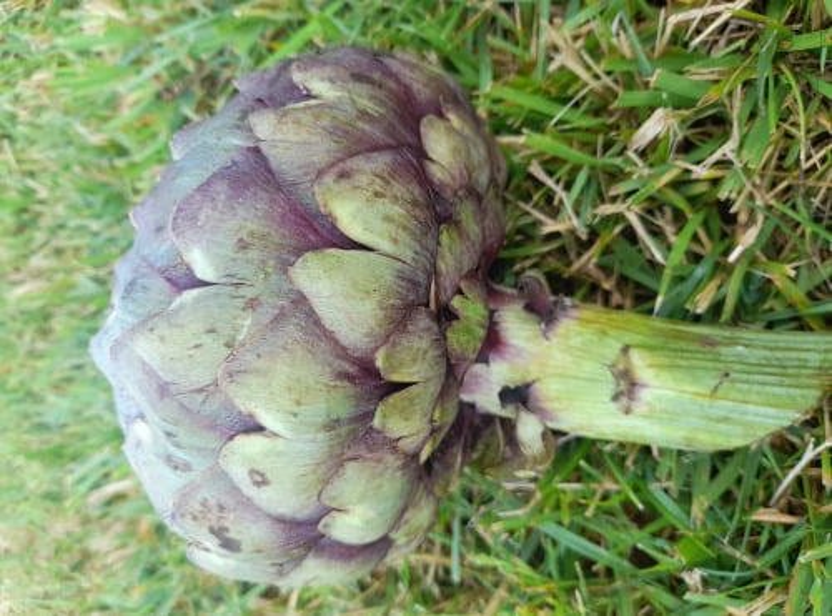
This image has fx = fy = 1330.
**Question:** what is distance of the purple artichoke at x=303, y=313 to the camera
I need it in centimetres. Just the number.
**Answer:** 23.9

